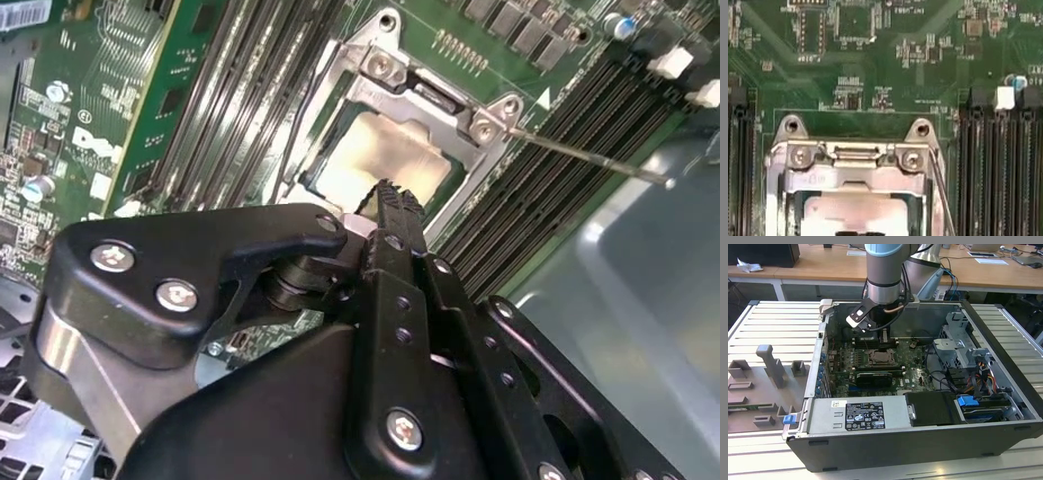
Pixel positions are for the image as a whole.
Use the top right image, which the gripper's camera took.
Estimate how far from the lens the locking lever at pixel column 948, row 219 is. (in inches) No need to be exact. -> 8 in
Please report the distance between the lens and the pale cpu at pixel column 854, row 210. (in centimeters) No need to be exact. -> 19 cm
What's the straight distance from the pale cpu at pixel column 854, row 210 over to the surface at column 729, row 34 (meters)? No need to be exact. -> 0.09 m
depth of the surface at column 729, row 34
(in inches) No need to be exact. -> 7 in
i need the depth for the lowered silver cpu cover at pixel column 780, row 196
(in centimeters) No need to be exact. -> 19 cm
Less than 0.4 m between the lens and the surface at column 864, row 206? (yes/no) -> yes
